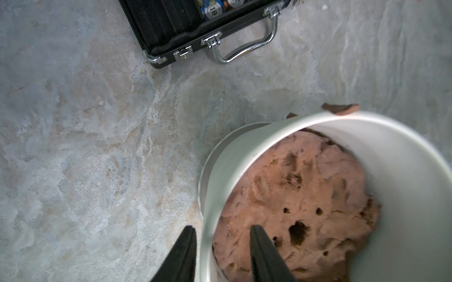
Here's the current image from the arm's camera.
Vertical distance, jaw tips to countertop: 17.5 centimeters
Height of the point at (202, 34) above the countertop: 3.1 centimeters
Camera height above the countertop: 26.8 centimeters
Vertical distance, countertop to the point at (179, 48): 3.4 centimeters
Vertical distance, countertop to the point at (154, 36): 2.5 centimeters
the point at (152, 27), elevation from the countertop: 2.5 centimeters
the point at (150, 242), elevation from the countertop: 0.0 centimeters
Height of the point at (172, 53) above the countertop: 3.1 centimeters
